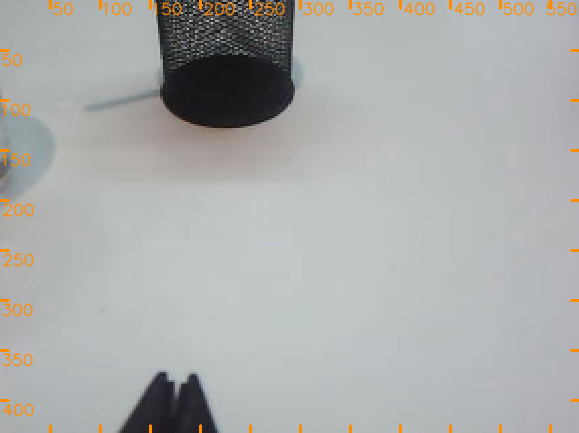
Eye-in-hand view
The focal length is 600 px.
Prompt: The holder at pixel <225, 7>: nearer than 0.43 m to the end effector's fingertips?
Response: Yes

